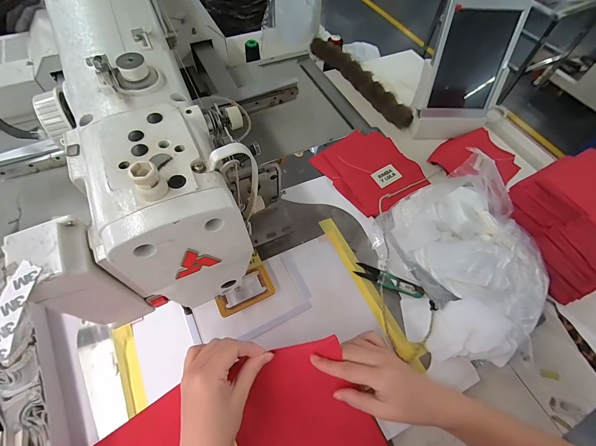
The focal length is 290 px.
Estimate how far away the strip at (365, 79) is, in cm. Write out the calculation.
Endpoints: (313, 38), (410, 125)
Real size ≈ 31.8 cm
Size in the image = √((410 − 313)² + (125 − 38)²) = 130 px
Distance from the camera = focal length × real size ÷ size in the image = 290 × 31.8 ÷ 130 = 70.9 cm
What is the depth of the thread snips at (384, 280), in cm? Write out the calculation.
Endpoints: (356, 264), (424, 293)
Real size ≈ 11.4 cm
Size in the image = √((424 − 356)² + (293 − 264)²) = 74 px
Distance from the camera = focal length × real size ÷ size in the image = 290 × 11.4 ÷ 74 = 44.7 cm
